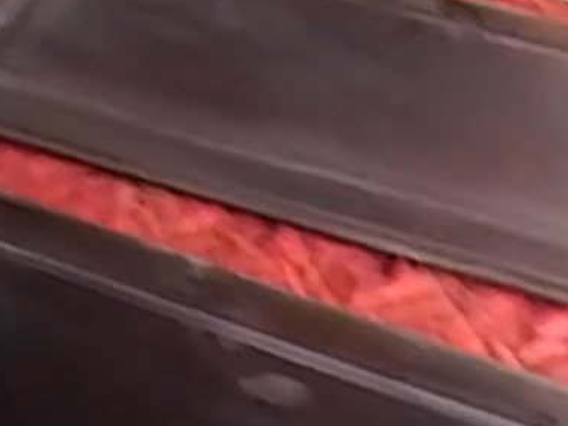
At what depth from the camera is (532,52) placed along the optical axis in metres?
1.042

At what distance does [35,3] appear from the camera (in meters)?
0.999

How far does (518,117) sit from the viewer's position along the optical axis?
0.989 m

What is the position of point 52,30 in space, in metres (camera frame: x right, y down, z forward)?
(-0.211, -0.166, 0.981)

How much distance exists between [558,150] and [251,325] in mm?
333

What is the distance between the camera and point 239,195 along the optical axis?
0.911 meters

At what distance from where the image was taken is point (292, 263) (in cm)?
88.6

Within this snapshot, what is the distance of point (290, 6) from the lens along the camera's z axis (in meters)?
1.041

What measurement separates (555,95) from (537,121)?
37mm

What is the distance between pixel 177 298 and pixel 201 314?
22 millimetres

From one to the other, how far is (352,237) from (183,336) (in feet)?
0.626

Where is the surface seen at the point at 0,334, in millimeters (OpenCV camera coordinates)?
(-201, 87, 767)

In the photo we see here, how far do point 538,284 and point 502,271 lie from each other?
0.095 feet

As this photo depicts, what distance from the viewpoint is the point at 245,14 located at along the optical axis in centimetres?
101.9

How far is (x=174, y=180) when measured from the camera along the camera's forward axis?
0.911 m

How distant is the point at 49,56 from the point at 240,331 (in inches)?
13.04

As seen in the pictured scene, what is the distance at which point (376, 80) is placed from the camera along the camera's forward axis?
3.301ft

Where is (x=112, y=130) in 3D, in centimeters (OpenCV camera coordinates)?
(-14.4, -6.9, 91.4)
